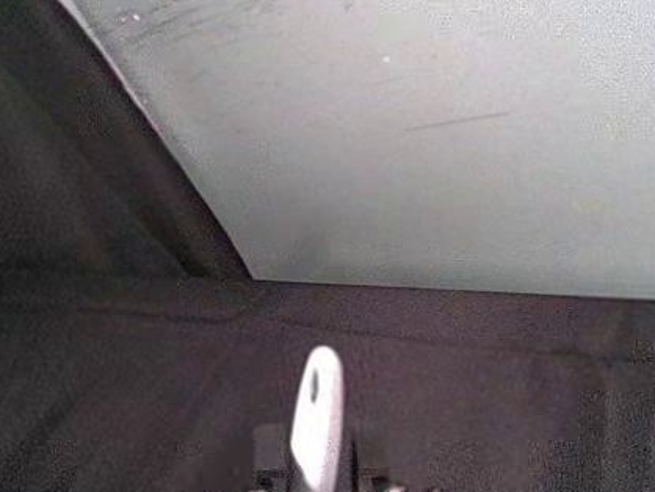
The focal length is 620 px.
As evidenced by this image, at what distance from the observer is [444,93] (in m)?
0.677

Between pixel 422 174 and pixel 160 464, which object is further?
pixel 422 174

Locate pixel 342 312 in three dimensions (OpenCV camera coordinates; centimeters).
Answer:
(1.0, 4.6, 43.7)

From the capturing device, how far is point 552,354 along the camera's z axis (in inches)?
13.73

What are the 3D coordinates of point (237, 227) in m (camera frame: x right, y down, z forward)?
(-0.153, -0.031, 1.033)

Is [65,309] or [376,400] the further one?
[65,309]

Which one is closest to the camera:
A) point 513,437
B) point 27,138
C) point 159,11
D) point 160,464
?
point 513,437

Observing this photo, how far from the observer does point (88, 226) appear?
94.4 cm

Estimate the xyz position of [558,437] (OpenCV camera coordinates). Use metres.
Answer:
(0.114, 0.095, 0.319)

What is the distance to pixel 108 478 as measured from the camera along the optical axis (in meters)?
0.424

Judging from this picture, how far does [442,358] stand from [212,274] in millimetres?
713

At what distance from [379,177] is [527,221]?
187mm

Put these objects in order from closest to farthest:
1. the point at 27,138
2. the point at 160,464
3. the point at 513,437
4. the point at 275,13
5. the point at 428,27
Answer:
the point at 513,437 → the point at 160,464 → the point at 428,27 → the point at 275,13 → the point at 27,138

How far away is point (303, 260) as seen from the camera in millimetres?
1013

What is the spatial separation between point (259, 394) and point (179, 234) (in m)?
0.616

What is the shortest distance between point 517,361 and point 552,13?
364 millimetres

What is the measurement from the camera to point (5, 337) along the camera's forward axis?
0.650 metres

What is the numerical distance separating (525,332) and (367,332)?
100 mm

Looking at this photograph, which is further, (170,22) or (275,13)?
(170,22)

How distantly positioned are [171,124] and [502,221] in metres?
0.498

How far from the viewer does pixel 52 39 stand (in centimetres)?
80.9

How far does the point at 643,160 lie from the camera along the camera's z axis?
25.20 inches

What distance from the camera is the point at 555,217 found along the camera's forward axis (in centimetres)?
73.4
